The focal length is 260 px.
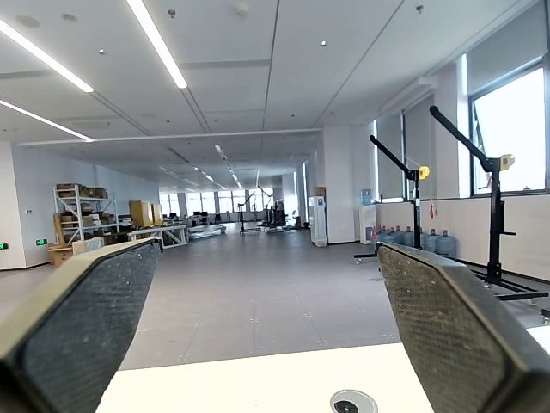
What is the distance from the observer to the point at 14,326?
0.045m

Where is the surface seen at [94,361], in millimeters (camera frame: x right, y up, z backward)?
(-42, -32, -60)

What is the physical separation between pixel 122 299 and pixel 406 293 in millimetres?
81

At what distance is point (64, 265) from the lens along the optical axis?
63 mm

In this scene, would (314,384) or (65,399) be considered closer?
(65,399)

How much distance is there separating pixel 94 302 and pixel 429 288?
8.1 centimetres

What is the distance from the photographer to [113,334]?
0.224 feet

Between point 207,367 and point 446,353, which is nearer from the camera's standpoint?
point 446,353

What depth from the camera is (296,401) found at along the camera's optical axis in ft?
1.124

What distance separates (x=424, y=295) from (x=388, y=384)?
1.232 ft

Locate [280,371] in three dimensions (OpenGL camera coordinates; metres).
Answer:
(0.009, -0.227, -0.407)

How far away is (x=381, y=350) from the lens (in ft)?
1.455

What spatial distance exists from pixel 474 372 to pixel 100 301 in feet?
0.270

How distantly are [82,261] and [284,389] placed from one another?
0.377 metres

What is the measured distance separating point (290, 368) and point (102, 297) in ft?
1.352

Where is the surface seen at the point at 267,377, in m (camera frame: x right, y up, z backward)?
(-0.011, -0.228, -0.393)

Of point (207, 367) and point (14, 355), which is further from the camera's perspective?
point (207, 367)

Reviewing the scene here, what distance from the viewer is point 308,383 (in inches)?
14.81

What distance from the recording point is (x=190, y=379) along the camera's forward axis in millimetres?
402

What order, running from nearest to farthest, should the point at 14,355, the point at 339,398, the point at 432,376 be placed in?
the point at 14,355
the point at 432,376
the point at 339,398

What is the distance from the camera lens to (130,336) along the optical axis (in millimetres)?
76

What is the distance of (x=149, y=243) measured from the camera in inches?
3.41

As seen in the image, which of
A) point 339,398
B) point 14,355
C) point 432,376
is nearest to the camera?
point 14,355
